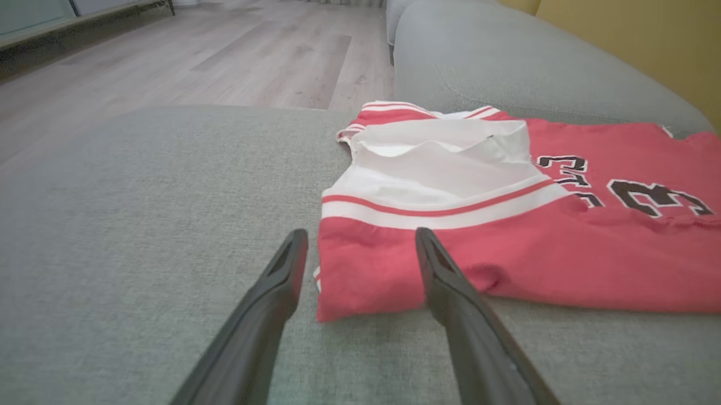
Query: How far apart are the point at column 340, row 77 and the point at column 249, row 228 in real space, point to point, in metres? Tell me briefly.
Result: Roughly 1.39 meters in a straight line.
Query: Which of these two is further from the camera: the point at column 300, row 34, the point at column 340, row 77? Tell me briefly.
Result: The more distant is the point at column 300, row 34.
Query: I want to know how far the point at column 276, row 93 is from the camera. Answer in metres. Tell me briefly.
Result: Looks like 1.19 meters.
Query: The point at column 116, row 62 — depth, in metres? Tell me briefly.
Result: 1.35 meters.
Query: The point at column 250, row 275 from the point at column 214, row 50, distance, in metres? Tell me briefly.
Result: About 1.89 meters, straight-line.
